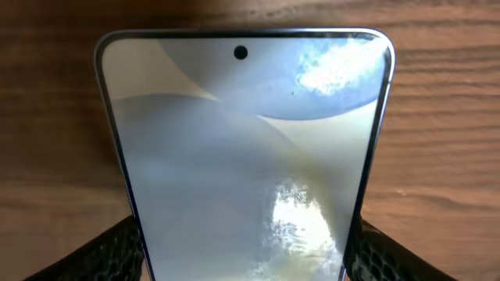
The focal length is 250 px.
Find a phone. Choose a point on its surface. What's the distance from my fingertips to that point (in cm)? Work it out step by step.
Where the fingertips would meet: at (248, 230), depth ≈ 9.5 cm
Phone: at (246, 156), depth ≈ 7.5 cm
Forward = object depth - fingertip depth = 7.5 - 9.5 = -2.0 cm
Right of the fingertips ≈ 0.0 cm
Down from the fingertips ≈ -2.9 cm
Total distance = sqrt(forward^2 + right^2 + down^2) = sqrt((-2.0)^2 + 0.0^2 + (-2.9)^2) = 3.5 cm
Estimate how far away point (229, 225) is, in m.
0.087
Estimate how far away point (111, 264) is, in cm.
6.9
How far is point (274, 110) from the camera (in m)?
0.069
